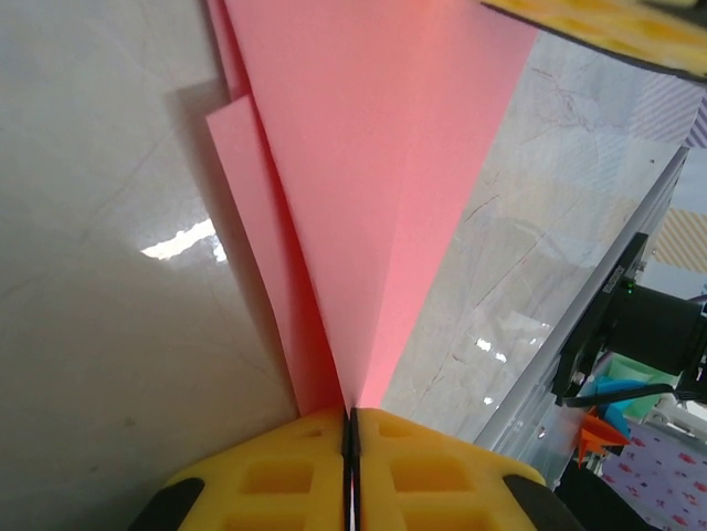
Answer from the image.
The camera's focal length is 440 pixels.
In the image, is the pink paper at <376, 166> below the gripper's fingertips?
no
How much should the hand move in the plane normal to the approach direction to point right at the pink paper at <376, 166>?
right by 0.2 in, up by 2.1 in
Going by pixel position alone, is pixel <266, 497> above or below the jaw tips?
below
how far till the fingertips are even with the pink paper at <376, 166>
0.4 in
